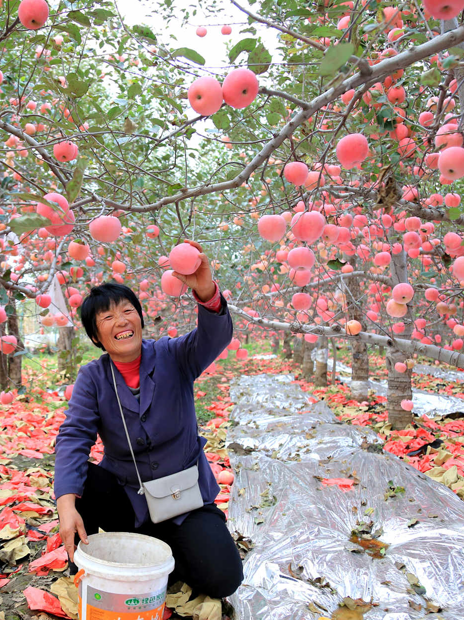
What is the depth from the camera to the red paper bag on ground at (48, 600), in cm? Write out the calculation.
Edges: (23, 590), (68, 616)
Physical span parallel to the image plane ≈ 19.2 cm
Span in pixels = √((68 − 23)² + (616 − 590)²) = 52 px
Focal length ≈ 510 px
Depth = focal length × physical span ÷ span in pixels = 510 × 19.2 ÷ 52 = 188.3 cm
